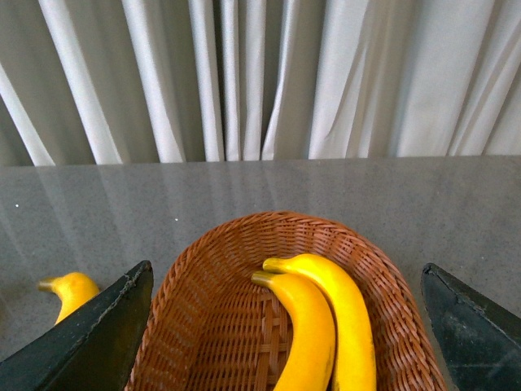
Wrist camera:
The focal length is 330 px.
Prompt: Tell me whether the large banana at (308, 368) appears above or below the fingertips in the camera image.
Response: Below.

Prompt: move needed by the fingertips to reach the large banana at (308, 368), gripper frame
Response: 29 millimeters to the right, then 168 millimeters down, then 75 millimeters forward.

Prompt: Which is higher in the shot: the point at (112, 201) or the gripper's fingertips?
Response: The point at (112, 201).

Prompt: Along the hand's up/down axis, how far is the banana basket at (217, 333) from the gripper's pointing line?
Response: 214 millimeters down.

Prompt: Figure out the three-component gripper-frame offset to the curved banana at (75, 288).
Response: 213 millimeters to the left, then 194 millimeters down, then 182 millimeters forward.

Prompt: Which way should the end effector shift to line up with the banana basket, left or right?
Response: Left.

